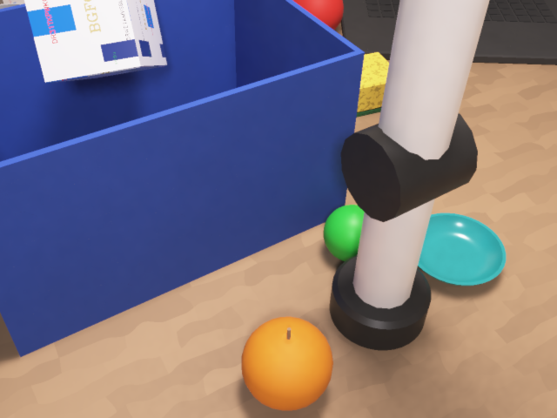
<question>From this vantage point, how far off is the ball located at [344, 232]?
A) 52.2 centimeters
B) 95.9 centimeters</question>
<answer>A</answer>
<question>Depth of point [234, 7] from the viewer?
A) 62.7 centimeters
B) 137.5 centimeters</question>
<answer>A</answer>
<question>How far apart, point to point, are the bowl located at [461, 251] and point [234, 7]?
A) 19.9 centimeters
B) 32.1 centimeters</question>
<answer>B</answer>
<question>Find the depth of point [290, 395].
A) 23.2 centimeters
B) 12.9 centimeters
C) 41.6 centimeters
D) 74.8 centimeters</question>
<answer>C</answer>
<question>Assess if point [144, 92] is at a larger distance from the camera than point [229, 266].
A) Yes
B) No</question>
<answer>A</answer>
